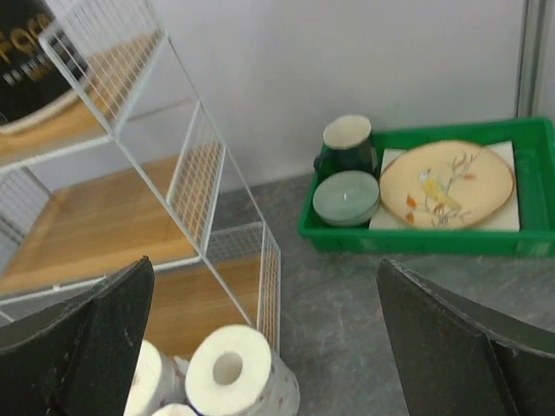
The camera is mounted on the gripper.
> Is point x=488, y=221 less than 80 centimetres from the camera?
Yes
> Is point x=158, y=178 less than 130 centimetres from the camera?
Yes
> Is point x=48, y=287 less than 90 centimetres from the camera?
Yes
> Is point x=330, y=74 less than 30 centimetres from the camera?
No
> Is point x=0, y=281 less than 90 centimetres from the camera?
Yes
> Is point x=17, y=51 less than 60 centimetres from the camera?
Yes
